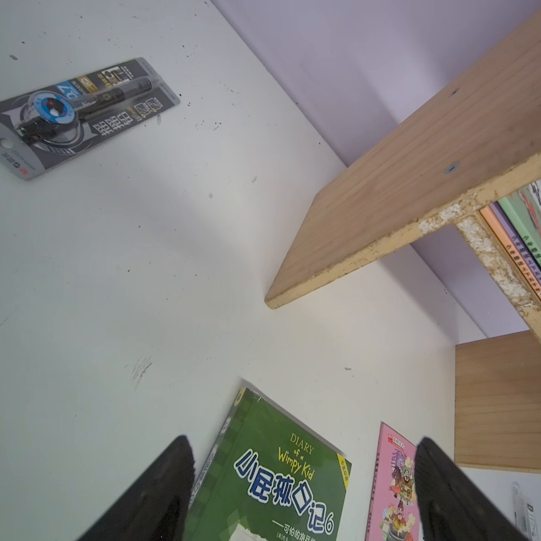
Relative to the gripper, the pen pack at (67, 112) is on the left.
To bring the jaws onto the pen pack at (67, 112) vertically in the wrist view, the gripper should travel 8.9 centimeters up.
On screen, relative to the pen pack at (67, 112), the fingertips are lower.
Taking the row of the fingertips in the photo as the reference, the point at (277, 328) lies above it.
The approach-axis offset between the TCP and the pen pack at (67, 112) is 22.8 centimeters.
